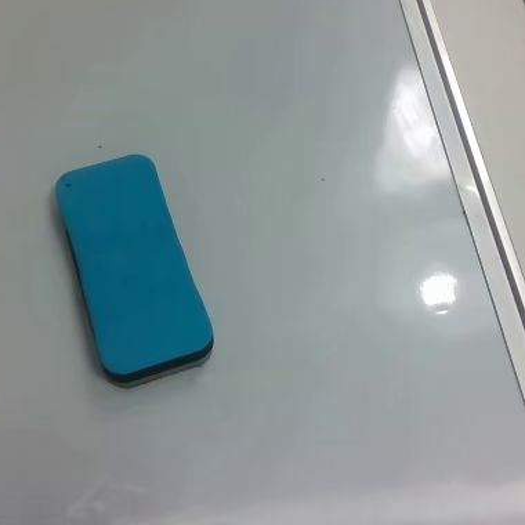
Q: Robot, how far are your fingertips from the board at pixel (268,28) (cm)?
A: 41.6 cm from the fingertips.
